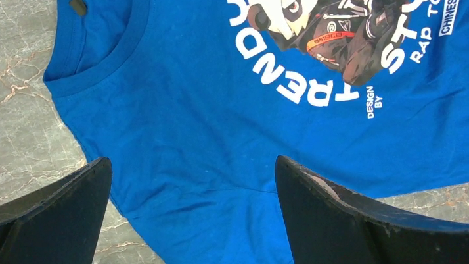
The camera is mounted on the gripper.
**Lateral offset direction of the T-shirt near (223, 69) relative to the TCP: left or right?
A) right
B) left**
A

**Approach-axis distance from fingertips to the T-shirt, please.
A) 14.5 cm
B) 8.5 cm**
A

